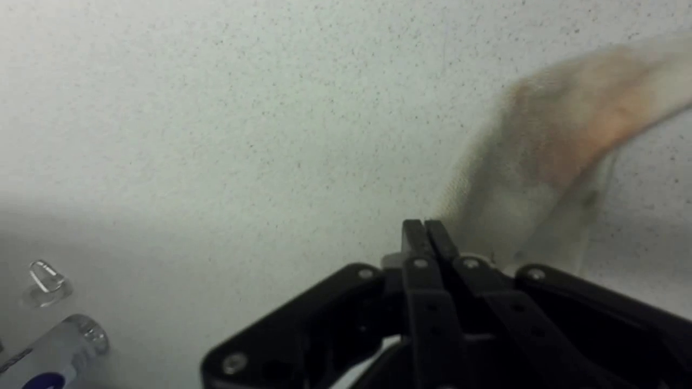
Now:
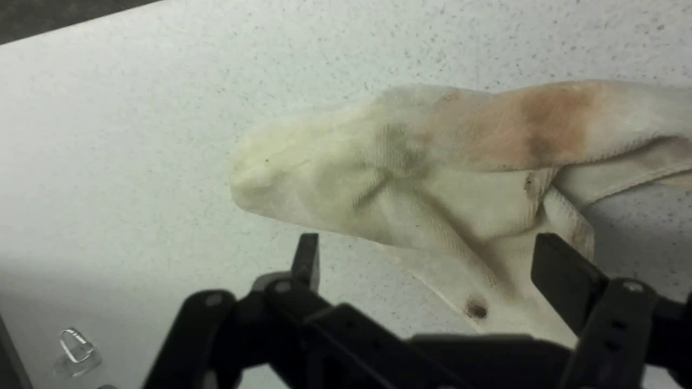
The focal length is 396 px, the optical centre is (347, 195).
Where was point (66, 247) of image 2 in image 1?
[39, 181]
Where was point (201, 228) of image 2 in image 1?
[188, 167]
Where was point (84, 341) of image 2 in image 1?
[54, 273]
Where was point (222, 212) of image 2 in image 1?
[211, 153]
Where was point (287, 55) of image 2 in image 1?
[285, 17]
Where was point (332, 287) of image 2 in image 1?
[309, 221]
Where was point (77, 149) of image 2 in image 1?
[59, 85]
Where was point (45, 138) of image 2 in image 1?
[21, 71]
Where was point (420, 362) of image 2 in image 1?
on the gripper
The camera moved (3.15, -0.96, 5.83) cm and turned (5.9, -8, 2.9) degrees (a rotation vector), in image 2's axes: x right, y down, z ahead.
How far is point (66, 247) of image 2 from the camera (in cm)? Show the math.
In image 1: (39, 181)
Lens distortion: small
Without the rotation = (39, 181) rotated by (-5.9, 8, -2.9) degrees = (119, 234)
Disparity in x = 119 - 66 = 53 px
Pixels from centre = 119 - 347 = -228 px
Depth = (focal length * move right - pixels from centre * move ahead) / disparity = (396 * 3.15 - (-228) * 5.83) / 53 = (1247.4 - (-1329.24)) / 53 = 2576.64 / 53 = 48.6 cm
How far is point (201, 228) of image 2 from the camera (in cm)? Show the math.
In image 1: (188, 167)
Lens distortion: small
Without the rotation = (188, 167) rotated by (-5.9, 8, -2.9) degrees = (249, 215)
Disparity in x = 249 - 201 = 48 px
Pixels from centre = 249 - 347 = -98 px
Depth = (focal length * move right - pixels from centre * move ahead) / disparity = (396 * 3.15 - (-98) * 5.83) / 48 = (1247.4 - (-571.34)) / 48 = 1818.74 / 48 = 37.9 cm
